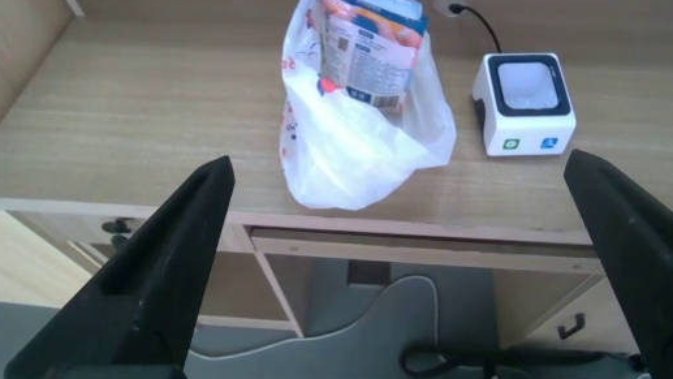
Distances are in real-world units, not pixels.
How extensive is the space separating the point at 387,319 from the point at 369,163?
0.770m

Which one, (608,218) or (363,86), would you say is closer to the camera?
(608,218)

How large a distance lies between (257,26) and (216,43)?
6.4cm

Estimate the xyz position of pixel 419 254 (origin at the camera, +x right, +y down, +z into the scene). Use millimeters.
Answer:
(101, 81, 533)

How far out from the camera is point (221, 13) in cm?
64.5

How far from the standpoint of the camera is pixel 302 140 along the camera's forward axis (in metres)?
0.401

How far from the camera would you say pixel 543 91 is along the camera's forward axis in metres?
0.463

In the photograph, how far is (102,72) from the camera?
581 mm

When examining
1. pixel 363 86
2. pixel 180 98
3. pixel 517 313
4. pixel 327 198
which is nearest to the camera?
pixel 327 198

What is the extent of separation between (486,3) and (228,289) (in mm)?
783

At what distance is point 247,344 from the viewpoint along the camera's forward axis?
1.049m

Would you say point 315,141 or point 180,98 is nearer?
point 315,141

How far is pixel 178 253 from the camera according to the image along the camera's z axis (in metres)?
0.095

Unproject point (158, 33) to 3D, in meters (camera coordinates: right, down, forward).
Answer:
(-0.254, -0.221, 0.623)

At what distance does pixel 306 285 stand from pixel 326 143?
70.0 cm

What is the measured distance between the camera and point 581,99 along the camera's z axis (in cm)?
53.2

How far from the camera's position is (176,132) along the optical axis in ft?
1.703

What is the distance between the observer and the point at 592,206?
0.112m

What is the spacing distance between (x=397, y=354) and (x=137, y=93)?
79.1cm

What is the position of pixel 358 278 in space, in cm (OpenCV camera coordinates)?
(5.4, 22.9, 111.8)

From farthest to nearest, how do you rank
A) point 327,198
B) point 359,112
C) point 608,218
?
point 327,198
point 359,112
point 608,218

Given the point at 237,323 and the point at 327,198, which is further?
the point at 237,323

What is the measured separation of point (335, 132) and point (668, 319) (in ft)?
1.008
